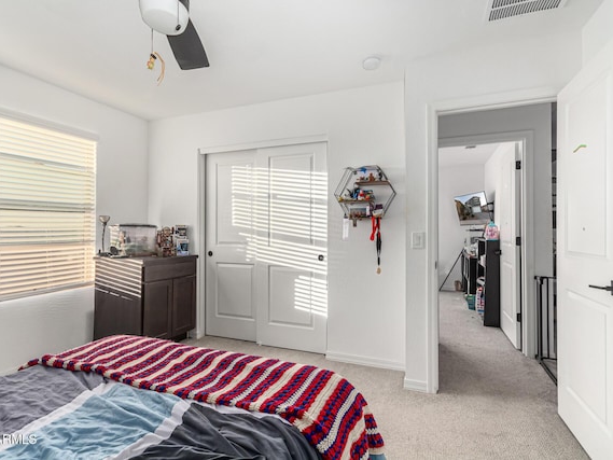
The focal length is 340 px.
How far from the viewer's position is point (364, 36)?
225 cm

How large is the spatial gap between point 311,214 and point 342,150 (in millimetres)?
663

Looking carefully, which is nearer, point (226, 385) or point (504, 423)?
point (226, 385)

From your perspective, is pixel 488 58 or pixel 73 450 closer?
pixel 73 450

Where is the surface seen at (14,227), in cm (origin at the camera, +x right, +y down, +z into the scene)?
(-232, -2, 271)

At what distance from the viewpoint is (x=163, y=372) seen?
4.74 feet

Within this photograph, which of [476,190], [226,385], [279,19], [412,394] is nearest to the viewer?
[226,385]

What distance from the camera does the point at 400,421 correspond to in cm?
213

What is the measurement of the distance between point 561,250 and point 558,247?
0.05 meters

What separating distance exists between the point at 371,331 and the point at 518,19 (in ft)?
8.04

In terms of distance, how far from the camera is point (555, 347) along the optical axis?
10.3ft

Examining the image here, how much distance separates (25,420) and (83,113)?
2.99 m

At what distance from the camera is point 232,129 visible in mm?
3580

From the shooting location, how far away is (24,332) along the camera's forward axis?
9.09 ft

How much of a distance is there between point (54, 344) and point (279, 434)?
292 cm

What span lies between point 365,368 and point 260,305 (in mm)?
1215

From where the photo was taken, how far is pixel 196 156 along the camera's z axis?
3734 mm

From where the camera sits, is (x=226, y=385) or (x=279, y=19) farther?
(x=279, y=19)

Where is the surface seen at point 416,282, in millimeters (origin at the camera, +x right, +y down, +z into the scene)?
(816, 391, 2551)

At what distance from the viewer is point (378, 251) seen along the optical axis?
9.63ft

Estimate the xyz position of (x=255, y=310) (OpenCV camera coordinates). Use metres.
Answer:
(-0.53, 0.84, 3.57)

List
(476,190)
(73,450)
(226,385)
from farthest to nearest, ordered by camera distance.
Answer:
(476,190), (226,385), (73,450)

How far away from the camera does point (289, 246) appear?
3398 mm
